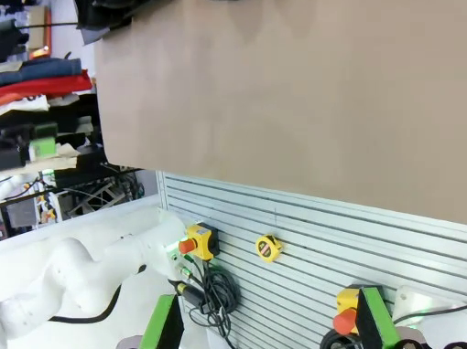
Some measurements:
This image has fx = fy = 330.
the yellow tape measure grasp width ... 6 cm
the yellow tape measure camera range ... 74 cm
